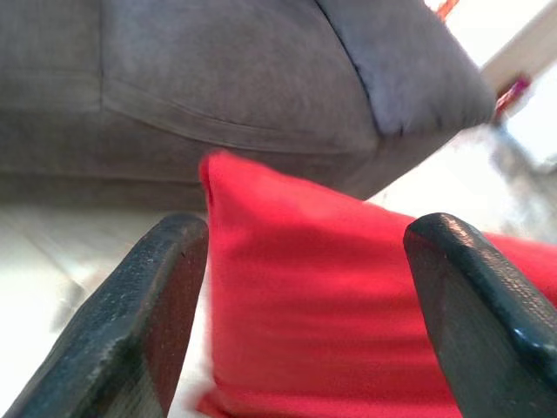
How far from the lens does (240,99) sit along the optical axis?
546mm

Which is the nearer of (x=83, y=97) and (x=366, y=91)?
(x=83, y=97)

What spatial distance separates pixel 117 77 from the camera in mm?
463

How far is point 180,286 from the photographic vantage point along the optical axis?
0.243 feet

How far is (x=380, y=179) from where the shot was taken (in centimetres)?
91.8

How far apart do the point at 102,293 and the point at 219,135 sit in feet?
1.675

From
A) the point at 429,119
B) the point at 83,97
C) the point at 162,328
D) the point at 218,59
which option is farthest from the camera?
the point at 429,119

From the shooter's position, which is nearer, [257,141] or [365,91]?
[257,141]

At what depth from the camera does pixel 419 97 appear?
653mm

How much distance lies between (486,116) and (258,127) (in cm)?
47.8

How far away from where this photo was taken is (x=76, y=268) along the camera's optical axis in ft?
2.319

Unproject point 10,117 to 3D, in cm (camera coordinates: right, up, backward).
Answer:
(-33.1, 10.7, -42.8)

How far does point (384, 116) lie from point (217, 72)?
0.327 meters

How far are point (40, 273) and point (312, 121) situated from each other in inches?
23.13

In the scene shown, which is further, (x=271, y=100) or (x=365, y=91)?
(x=365, y=91)

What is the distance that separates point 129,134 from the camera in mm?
499

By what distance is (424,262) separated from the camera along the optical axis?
90 millimetres

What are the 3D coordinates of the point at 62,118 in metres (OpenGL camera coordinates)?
(-0.282, 0.112, -0.451)

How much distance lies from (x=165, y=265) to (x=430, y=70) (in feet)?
2.370

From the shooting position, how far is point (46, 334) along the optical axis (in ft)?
2.044

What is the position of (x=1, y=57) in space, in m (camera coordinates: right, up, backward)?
(-0.316, 0.168, -0.398)

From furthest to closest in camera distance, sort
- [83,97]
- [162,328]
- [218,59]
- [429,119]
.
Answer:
1. [429,119]
2. [218,59]
3. [83,97]
4. [162,328]

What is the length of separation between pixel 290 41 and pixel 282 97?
132 millimetres
